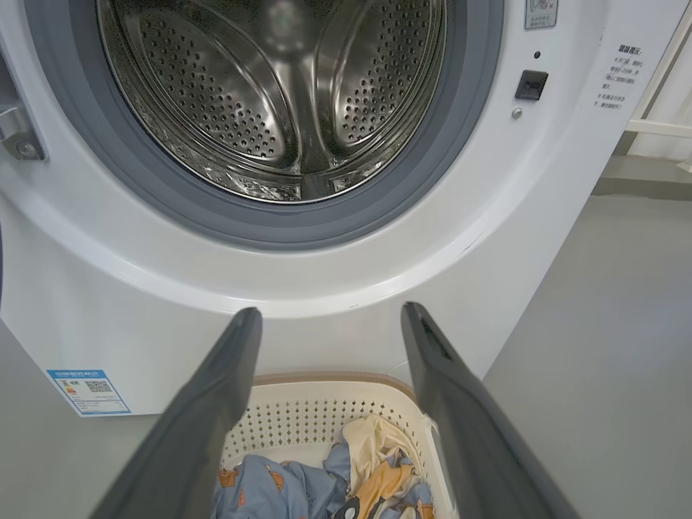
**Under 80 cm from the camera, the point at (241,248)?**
Yes

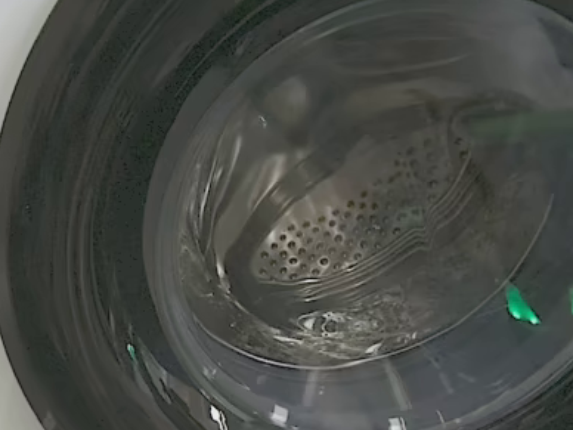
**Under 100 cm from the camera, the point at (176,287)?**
Yes

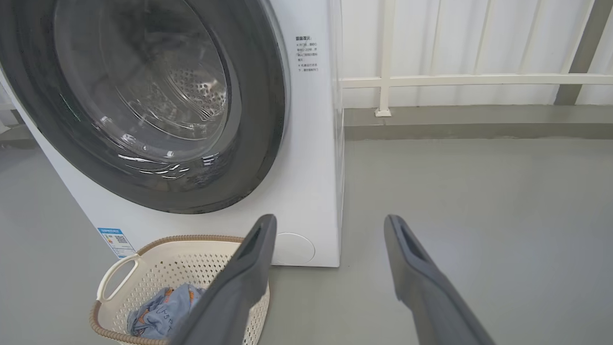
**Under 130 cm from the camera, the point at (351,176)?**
Yes

